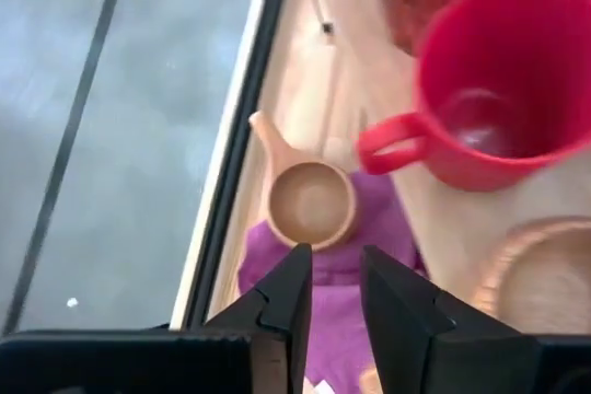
the small tan handled cup seen at (309, 203) offset left or right = left 0.011 m
the small tan handled cup seen at (309, 203) distance along gripper axis = 0.266 m
